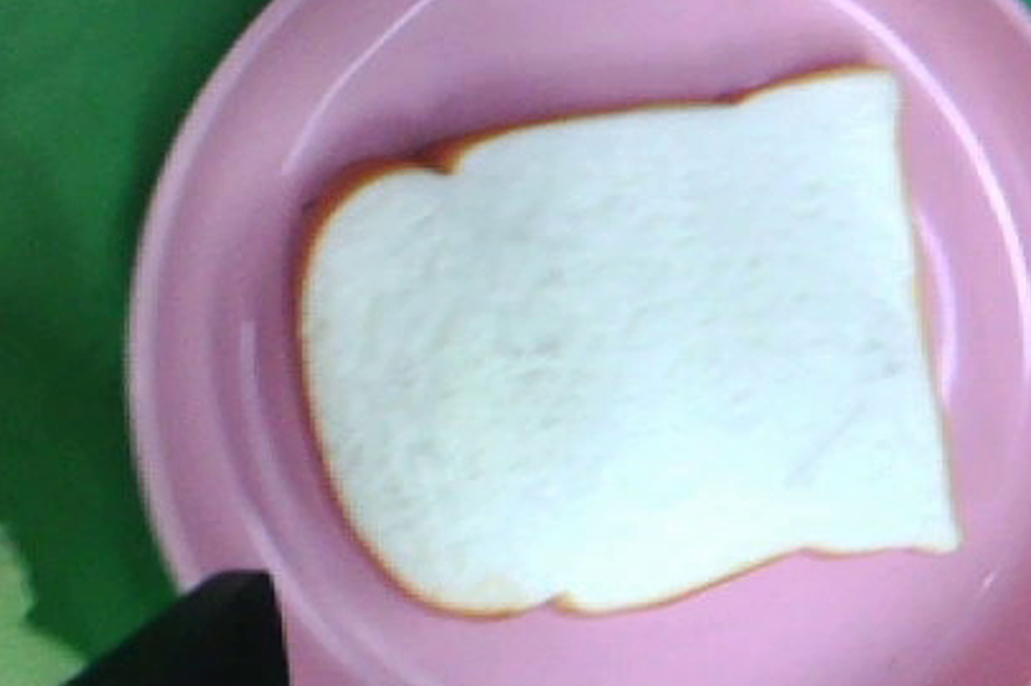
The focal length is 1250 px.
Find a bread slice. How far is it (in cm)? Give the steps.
Location: (631, 339)
Edge pixels: (313, 416), (915, 306)
Apparent size = √((915 − 313)² + (416 − 306)²) = 612 px
Physical size ≈ 12.4 cm
Depth = focal length × physical size / apparent size = 1250 × 12.4 / 612 = 25.3 cm
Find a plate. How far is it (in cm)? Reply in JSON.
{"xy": [237, 227], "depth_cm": 23.1}
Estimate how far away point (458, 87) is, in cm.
24.9
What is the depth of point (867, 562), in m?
0.287
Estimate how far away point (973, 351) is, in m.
0.287
